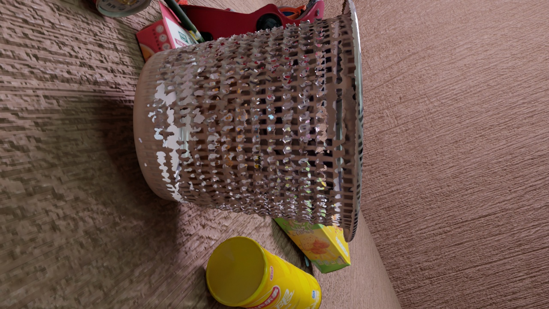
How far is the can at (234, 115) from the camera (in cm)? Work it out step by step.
Edge pixels: (241, 66), (244, 176)
Actual size across the view ≈ 14.5 cm
Size in the image = sqrt((244 - 241)^2 + (176 - 66)^2) = 110 px
Focal length ≈ 390 px
Depth = focal length * actual size / size in the image = 390 * 14.5 / 110 = 51.4 cm
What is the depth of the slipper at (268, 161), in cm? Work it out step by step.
Edge pixels: (273, 123), (276, 196)
Actual size across the view ≈ 13.9 cm
Size in the image = sqrt((276 - 273)^2 + (196 - 123)^2) = 73 px
Depth = focal length * actual size / size in the image = 390 * 13.9 / 73 = 74.3 cm
